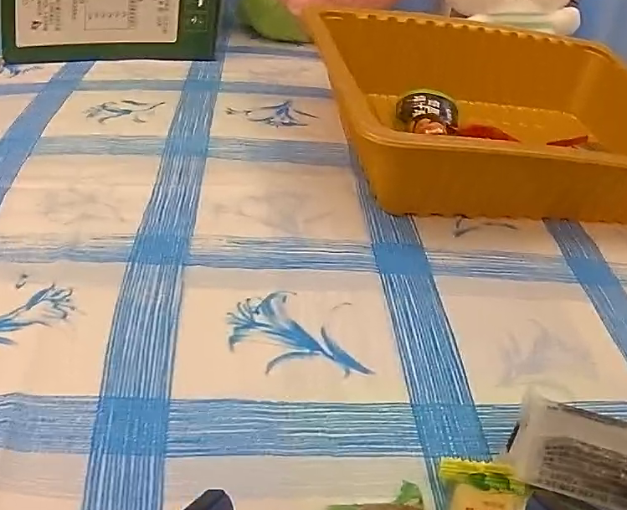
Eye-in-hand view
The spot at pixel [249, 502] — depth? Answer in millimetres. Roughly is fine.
195 millimeters

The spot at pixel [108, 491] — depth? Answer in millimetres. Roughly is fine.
192 millimeters

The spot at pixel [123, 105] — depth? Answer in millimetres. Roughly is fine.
440 millimeters

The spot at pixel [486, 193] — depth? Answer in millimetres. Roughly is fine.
345 millimeters

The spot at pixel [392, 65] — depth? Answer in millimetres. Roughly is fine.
471 millimeters

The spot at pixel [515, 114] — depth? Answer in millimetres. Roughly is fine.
493 millimeters

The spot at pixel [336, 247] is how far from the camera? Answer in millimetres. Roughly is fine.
322 millimeters

